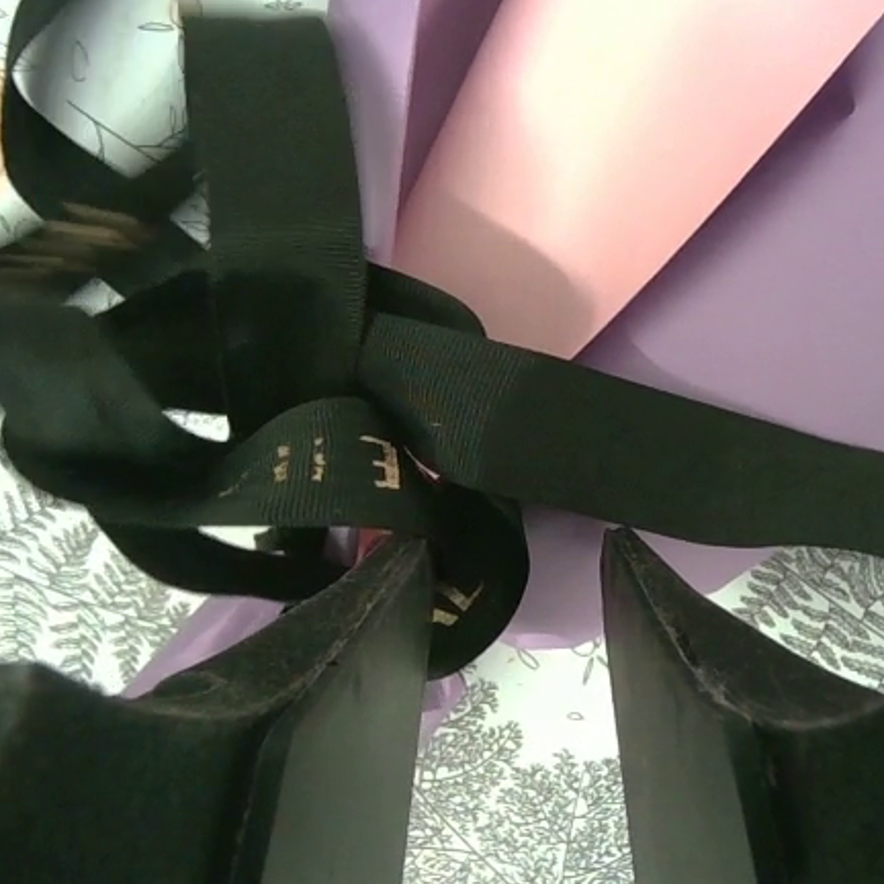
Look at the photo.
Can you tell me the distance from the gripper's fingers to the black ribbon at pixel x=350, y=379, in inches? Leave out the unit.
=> 1.7
